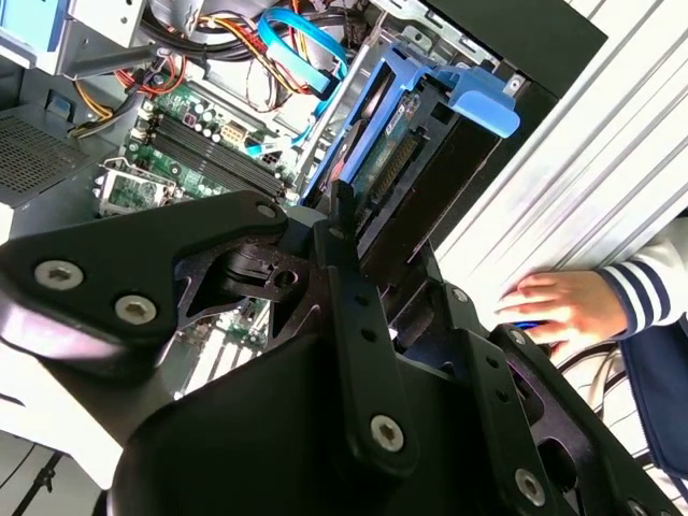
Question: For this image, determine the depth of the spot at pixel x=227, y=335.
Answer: I'd say 521 mm.

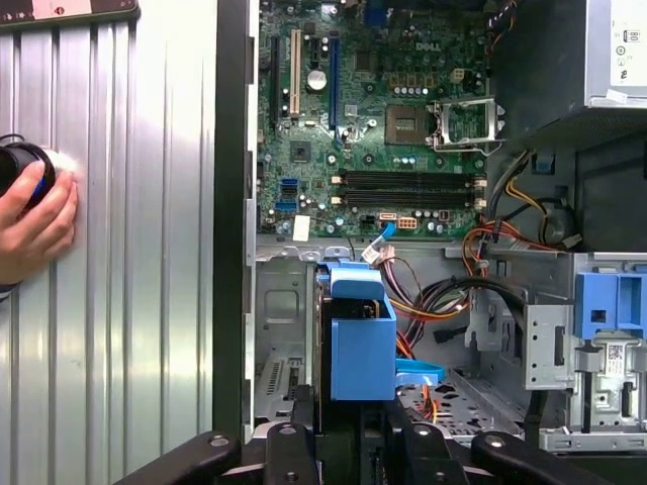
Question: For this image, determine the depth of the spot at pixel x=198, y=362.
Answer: I'd say 434 mm.

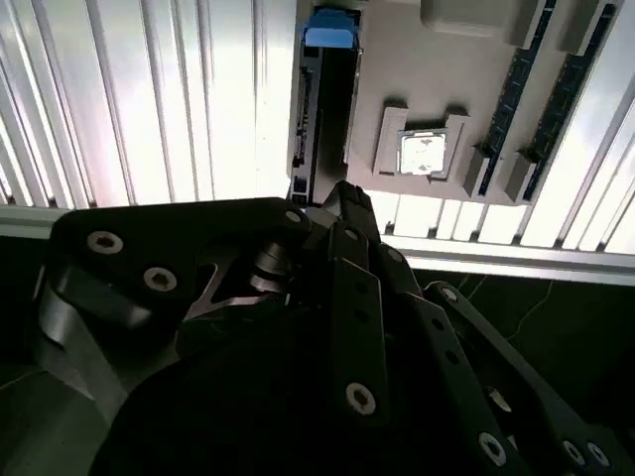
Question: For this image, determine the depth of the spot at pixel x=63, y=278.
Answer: I'd say 67 mm.

